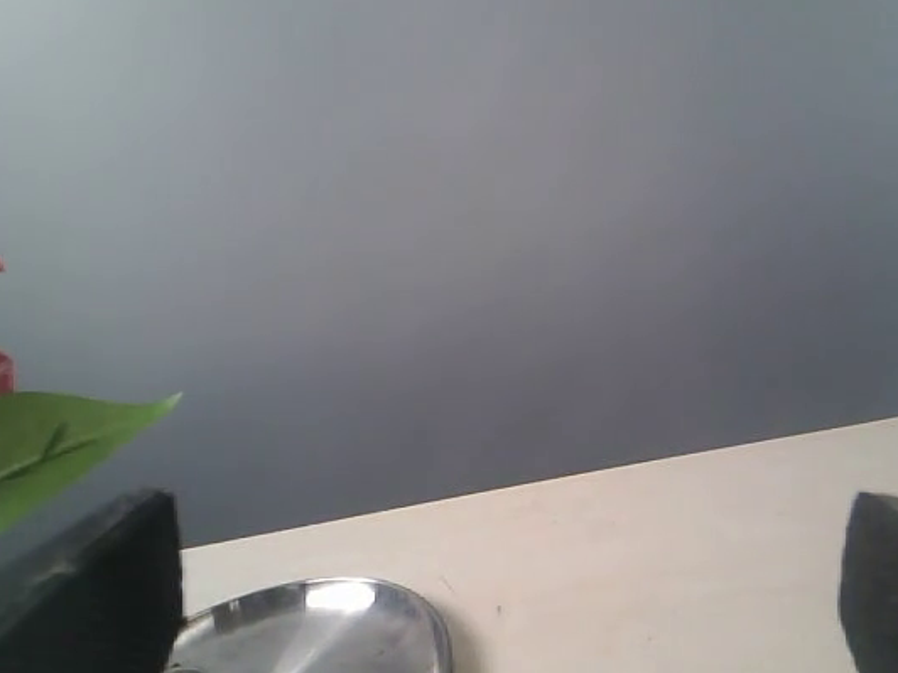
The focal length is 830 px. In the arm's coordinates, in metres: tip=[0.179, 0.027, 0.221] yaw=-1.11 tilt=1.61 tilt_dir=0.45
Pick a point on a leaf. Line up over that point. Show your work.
Leaf: pixel (49, 447)
Spot straight below the gripper: below the image
Offset right in the image ≈ -0.143 m
Offset up in the image ≈ 0.124 m
Image right, in the arm's axes = (cos(yaw), sin(yaw)) = (cos(-1.11), sin(-1.11)) = (0.445, -0.896)
Image up, in the arm's axes = (-sin(yaw), cos(yaw)) = (0.896, 0.445)
Move = offset right × image right + offset up × image up = -0.143 × (0.445, -0.896) + 0.124 × (0.896, 0.445) = (0.047, 0.183) m
Target = tip + move = (0.179, 0.027) + (0.047, 0.183) = (0.226, 0.210) m
Length of the move = √(0.047² + 0.183²) = 0.189 m
Lined up before moving (within 0.02 m)? 0.189 ≥ 0.02, so no
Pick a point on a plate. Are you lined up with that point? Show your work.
Plate: pixel (345, 668)
Spot straight below the gripper: below the image
Offset right in the image ≈ -0.161 m
Offset up in the image ≈ 0.325 m
Image right, in the arm's axes = (cos(yaw), sin(yaw)) = (cos(-1.11), sin(-1.11)) = (0.445, -0.896)
Image up, in the arm's axes = (-sin(yaw), cos(yaw)) = (0.896, 0.445)
Move = offset right × image right + offset up × image up = -0.161 × (0.445, -0.896) + 0.325 × (0.896, 0.445) = (0.220, 0.289) m
Target = tip + move = (0.179, 0.027) + (0.220, 0.289) = (0.399, 0.316) m
Length of the move = √(0.220² + 0.289²) = 0.363 m
Lined up (within 0.02 m)? 0.363 ≥ 0.02, so no
